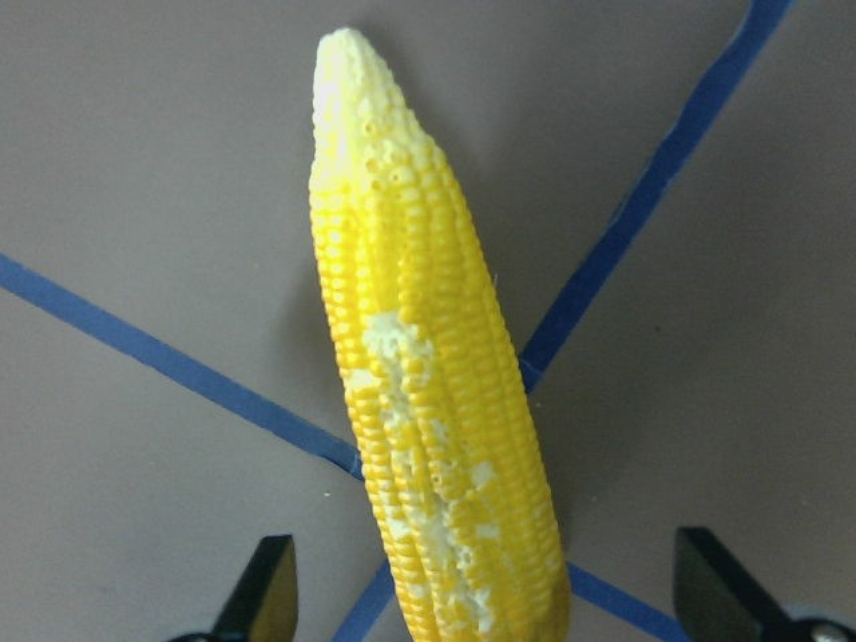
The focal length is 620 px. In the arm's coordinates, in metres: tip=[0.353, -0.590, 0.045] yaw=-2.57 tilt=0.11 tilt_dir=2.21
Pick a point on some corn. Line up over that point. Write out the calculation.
Corn: at (452, 468)
Going straight down, the gripper lands at: (478, 536)
Error right in the image ≈ -0.006 m
Error up in the image ≈ 0.020 m
Image right, in the arm's axes = (cos(yaw), sin(yaw)) = (cos(-2.57), sin(-2.57)) = (-0.841, -0.541)
Image up, in the arm's axes = (-sin(yaw), cos(yaw)) = (0.541, -0.841)
Move = error right · image right + error up · image up = -0.006 · (-0.841, -0.541) + 0.020 · (0.541, -0.841) = (0.016, -0.014) m
Target = tip + move = (0.353, -0.590) + (0.016, -0.014) = (0.369, -0.604) m
Length of the move = √(0.016² + (-0.014)²) = 0.021 m
Lined up before moving (within 0.02 m)? 0.021 ≥ 0.02, so no
